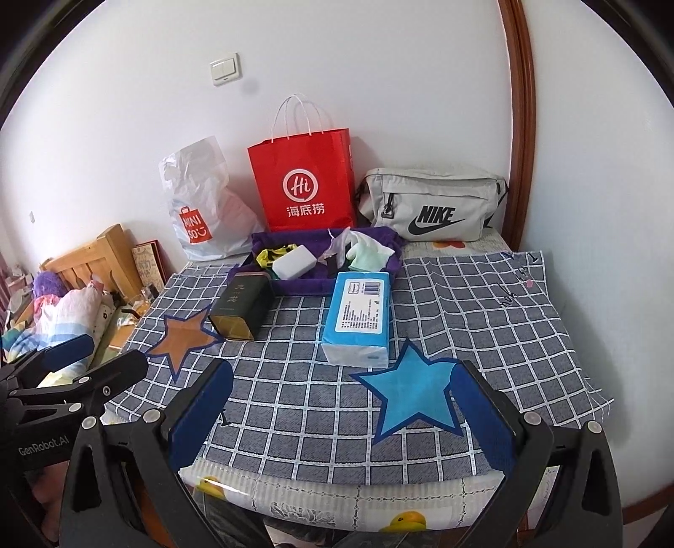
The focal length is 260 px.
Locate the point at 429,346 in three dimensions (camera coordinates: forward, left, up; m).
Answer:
(0.377, -0.135, -0.091)

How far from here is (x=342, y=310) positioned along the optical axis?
1.250 ft

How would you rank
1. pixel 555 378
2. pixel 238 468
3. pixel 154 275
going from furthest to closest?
pixel 154 275 > pixel 555 378 > pixel 238 468

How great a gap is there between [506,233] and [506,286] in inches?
13.83

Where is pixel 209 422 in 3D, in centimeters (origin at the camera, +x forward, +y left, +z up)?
(8.1, 5.1, -5.2)

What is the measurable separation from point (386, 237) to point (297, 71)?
0.499 metres

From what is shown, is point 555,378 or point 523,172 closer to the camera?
point 555,378

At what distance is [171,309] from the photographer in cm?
51.2

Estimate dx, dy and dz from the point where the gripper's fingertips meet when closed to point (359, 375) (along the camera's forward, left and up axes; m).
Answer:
(0.226, -0.024, -0.089)

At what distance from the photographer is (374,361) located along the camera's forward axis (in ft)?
1.156

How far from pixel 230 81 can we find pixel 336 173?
428mm

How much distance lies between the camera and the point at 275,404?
329 millimetres

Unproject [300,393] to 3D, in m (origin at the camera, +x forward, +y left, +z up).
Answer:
(0.340, 0.057, -0.148)

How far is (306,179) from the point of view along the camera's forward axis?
0.568m

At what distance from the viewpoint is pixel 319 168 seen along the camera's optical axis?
1.804 feet

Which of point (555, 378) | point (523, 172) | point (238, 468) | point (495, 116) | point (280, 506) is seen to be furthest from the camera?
point (523, 172)

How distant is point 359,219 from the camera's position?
0.684 meters

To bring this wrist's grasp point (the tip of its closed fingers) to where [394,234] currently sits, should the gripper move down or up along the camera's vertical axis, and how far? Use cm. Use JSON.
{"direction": "up", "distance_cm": 15.6}

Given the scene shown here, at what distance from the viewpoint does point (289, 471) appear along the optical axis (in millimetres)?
249

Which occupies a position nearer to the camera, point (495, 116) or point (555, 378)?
point (555, 378)

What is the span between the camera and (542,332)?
0.349m

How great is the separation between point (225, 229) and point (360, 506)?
2.034 feet

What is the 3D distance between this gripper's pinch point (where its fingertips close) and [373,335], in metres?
0.217

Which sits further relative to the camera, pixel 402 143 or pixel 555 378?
pixel 402 143

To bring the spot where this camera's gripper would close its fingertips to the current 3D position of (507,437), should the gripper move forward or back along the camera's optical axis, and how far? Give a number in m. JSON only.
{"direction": "back", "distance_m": 0.070}

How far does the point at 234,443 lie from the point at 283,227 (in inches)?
20.73

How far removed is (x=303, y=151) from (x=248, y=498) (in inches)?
25.22
